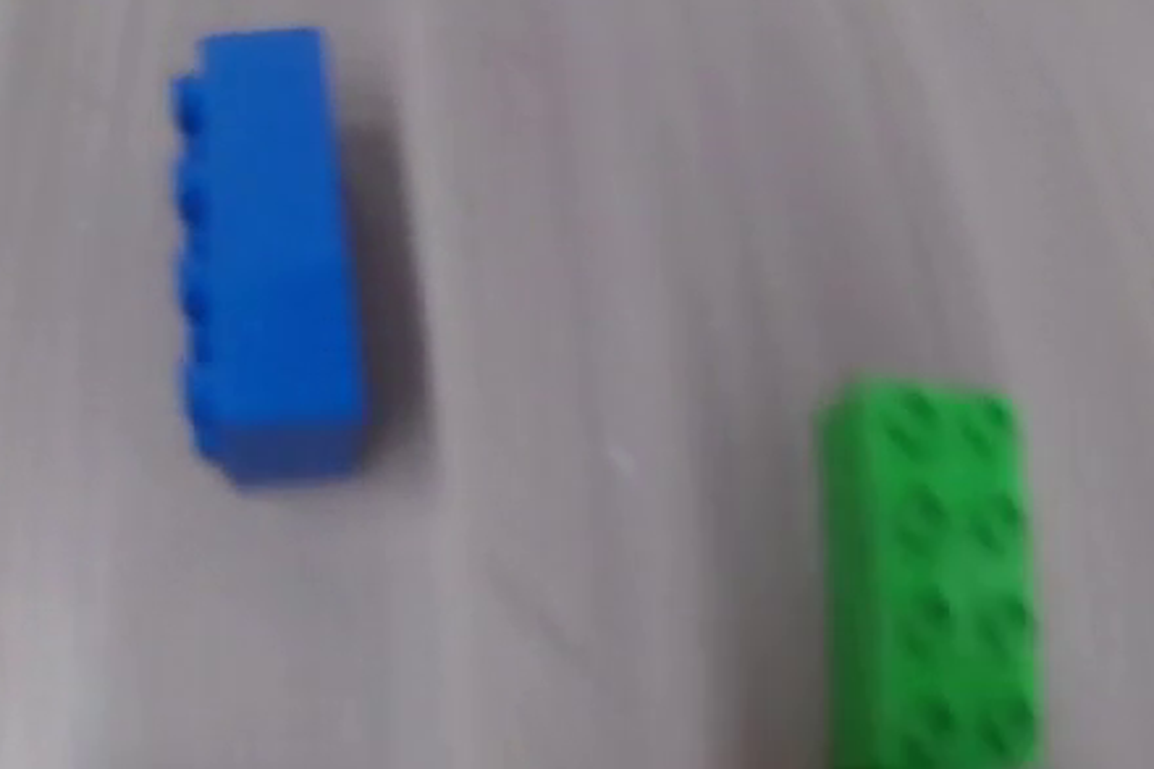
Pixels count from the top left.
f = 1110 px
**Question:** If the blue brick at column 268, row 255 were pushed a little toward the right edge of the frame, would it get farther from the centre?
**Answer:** no

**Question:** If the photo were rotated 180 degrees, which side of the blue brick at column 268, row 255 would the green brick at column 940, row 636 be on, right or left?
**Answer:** left

